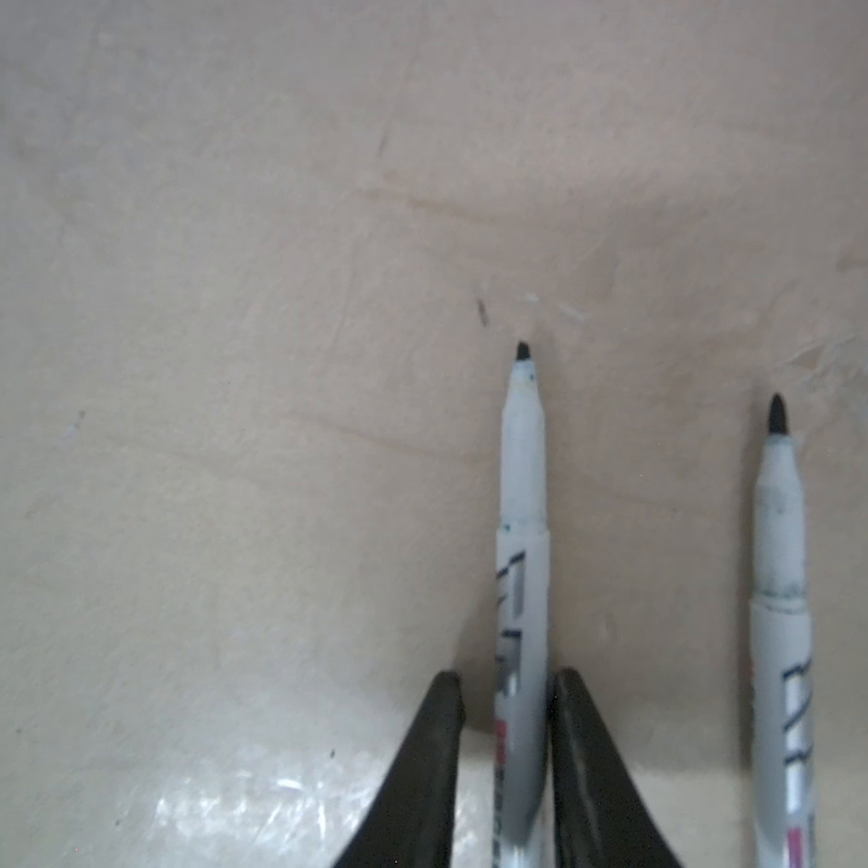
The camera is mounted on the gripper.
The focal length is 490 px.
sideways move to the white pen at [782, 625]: Right 2.0 in
